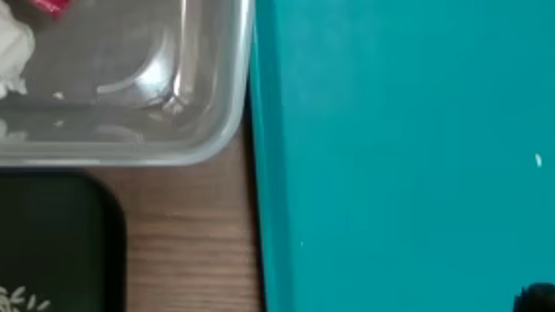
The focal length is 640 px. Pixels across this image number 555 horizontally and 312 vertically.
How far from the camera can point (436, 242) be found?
1.088 ft

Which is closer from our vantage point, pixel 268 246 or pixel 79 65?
pixel 79 65

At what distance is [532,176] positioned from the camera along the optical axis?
0.340 meters

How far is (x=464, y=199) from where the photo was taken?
33.2 centimetres

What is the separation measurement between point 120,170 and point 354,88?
0.119 metres

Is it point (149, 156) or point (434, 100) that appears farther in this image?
point (434, 100)

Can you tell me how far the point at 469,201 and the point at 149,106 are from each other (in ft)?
0.548

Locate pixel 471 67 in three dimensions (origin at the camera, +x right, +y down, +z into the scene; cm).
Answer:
(9.6, -4.5, 32.5)

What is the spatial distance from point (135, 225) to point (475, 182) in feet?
0.557

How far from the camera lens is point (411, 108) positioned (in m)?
0.320

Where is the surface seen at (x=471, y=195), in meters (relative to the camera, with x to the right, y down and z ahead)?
(0.096, 0.019, 0.333)

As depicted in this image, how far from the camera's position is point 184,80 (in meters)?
0.290

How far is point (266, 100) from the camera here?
301 mm

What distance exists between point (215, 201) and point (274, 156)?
0.115ft

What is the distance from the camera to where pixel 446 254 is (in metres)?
0.333

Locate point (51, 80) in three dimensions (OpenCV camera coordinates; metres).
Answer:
(-0.102, -0.034, 0.276)

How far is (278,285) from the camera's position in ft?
1.029

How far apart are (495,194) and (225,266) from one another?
0.461ft

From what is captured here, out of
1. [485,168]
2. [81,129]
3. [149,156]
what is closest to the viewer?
[149,156]

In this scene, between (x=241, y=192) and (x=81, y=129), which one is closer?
(x=81, y=129)

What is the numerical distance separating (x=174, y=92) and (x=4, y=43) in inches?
3.15

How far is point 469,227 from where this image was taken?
0.335 meters

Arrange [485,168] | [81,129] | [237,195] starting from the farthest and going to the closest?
1. [485,168]
2. [237,195]
3. [81,129]
